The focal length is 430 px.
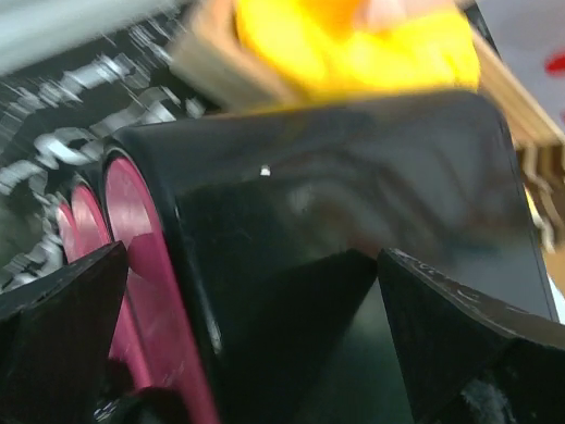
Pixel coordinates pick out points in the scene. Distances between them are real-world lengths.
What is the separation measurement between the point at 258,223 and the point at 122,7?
259 millimetres

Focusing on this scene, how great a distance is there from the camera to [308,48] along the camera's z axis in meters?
0.268

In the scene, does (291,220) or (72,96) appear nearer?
(291,220)

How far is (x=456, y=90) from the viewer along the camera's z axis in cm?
20.0

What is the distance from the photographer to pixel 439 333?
0.103m

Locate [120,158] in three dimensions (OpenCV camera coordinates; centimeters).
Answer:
(-4.8, -1.6, 12.2)

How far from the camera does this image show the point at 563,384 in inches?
2.50

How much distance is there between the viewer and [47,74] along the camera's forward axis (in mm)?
264

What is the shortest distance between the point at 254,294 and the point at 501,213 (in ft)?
0.440

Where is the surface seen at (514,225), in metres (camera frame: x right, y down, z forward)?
(0.108, 0.006, 0.202)

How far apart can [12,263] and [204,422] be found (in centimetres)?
18.9

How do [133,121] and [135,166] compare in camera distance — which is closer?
[135,166]

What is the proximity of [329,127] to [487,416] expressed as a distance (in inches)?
3.88

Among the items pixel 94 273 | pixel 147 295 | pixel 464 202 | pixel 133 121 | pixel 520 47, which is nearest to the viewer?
pixel 94 273

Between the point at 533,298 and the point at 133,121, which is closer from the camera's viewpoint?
the point at 533,298

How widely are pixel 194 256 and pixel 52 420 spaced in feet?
0.160

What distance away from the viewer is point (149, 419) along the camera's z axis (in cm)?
11.8

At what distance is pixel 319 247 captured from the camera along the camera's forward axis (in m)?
0.137

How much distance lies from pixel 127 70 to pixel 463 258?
250mm

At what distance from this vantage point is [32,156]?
0.254 metres

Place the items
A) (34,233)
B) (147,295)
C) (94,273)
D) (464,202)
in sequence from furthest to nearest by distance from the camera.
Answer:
1. (34,233)
2. (464,202)
3. (147,295)
4. (94,273)

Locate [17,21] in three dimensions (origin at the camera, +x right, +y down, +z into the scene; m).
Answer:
(-0.173, -0.125, 0.262)

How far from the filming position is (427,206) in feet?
0.557
